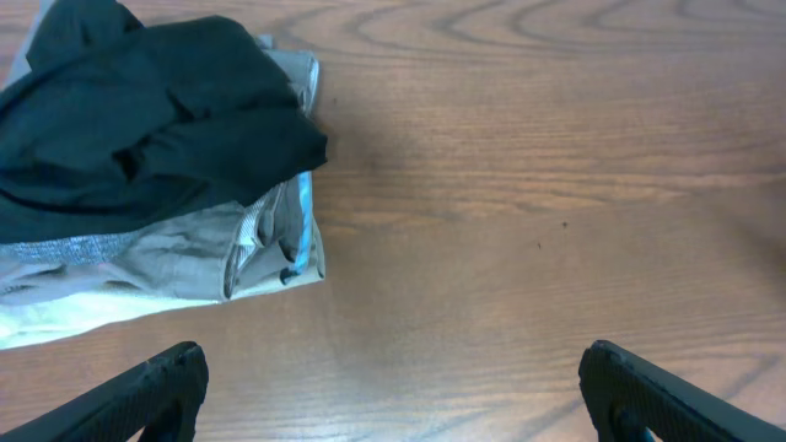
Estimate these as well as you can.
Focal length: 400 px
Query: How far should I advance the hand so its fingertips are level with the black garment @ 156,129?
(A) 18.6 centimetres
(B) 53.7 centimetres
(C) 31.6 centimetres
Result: (A)
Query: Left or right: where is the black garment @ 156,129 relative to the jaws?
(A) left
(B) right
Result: (A)
